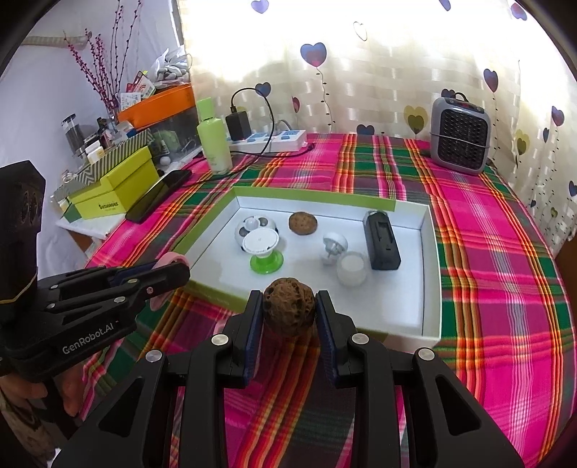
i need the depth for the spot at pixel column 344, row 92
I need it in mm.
426 mm from the camera.
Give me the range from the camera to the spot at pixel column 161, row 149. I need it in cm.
The depth is 53.3 cm.
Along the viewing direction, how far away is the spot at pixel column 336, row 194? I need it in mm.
Around 231 mm.
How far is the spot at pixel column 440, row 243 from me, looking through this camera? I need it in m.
It's about 0.199 m away.
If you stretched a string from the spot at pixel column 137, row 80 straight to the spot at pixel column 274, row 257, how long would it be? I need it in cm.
About 64.0 cm apart.
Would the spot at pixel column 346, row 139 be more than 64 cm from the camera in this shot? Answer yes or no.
No.
